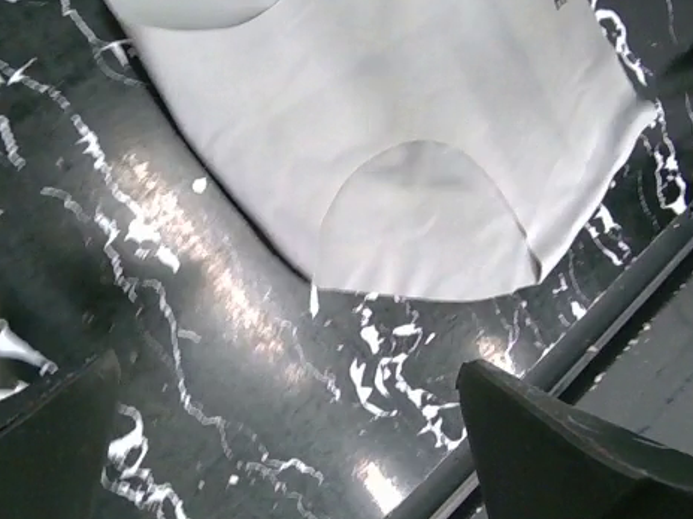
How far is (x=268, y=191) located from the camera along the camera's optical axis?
0.821 feet

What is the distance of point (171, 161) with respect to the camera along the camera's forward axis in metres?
0.231

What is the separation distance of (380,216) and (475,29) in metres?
0.105

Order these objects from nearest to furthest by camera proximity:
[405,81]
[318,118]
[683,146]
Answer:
[318,118] → [405,81] → [683,146]

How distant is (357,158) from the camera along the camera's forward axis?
0.888 ft

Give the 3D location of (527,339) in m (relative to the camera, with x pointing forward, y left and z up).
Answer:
(0.338, -0.103, -0.046)

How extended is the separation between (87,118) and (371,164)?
0.408 ft

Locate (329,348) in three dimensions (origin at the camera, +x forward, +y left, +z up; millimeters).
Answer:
(275, 8, -42)

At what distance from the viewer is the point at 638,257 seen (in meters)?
0.380

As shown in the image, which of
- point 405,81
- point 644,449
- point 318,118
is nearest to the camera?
point 644,449

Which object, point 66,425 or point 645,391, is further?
point 645,391

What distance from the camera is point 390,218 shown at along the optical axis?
284mm

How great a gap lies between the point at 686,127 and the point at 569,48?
113 mm

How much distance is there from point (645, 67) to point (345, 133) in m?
0.208

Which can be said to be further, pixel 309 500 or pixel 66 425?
pixel 309 500

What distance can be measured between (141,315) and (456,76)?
0.187 metres

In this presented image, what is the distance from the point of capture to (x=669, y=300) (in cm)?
39.7

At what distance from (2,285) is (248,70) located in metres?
0.128

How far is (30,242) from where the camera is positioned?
20.8 centimetres

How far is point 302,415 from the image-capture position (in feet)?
0.890

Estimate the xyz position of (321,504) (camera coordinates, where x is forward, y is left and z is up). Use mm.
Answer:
(282, 12, -122)

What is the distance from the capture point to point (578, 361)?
37.4 centimetres

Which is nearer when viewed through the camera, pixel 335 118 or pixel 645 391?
pixel 335 118
